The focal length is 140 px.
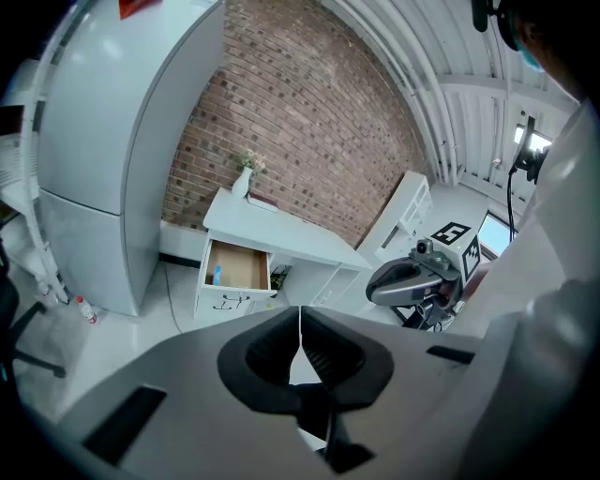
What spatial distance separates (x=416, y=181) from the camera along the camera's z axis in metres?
1.552

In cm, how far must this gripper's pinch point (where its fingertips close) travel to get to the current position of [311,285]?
120.0

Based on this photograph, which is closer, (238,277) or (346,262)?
(238,277)

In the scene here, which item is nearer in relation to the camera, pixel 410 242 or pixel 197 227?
pixel 197 227

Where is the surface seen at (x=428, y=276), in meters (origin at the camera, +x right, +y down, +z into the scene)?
(0.182, 0.052, 0.158)

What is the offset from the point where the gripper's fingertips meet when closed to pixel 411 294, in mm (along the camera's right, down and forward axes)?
(141, 21, 47)

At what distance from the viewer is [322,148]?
1.131 meters

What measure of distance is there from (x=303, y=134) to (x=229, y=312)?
4.841ft

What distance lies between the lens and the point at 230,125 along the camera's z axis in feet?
2.498

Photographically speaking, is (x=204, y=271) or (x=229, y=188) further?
(x=229, y=188)

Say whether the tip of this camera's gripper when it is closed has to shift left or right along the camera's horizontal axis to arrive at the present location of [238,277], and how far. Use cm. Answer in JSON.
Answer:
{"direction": "left", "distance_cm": 33.9}

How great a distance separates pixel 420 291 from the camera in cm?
15.1

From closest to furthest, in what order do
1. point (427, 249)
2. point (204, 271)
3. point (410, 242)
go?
point (427, 249) < point (204, 271) < point (410, 242)

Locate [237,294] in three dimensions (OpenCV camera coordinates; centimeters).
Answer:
(-27.7, 24.1, 56.6)

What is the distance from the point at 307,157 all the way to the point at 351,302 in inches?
76.14

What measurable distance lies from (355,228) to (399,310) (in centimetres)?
212.8

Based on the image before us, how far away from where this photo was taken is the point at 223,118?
2.358 feet

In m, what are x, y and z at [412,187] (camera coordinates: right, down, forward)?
(1.532, -0.713, 1.587)

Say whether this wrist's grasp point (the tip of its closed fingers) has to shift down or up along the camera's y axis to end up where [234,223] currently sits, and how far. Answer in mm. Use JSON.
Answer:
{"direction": "up", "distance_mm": 128}

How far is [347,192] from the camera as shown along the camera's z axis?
151.2cm

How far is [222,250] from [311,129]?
113.9 centimetres

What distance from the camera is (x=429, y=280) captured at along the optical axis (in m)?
0.149

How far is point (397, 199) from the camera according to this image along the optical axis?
1750mm

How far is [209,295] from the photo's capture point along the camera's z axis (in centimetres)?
53.8

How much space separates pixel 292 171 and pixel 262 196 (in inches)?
13.45

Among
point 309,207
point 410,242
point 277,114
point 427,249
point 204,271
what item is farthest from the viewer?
point 410,242

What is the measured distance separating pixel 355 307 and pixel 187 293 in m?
1.988
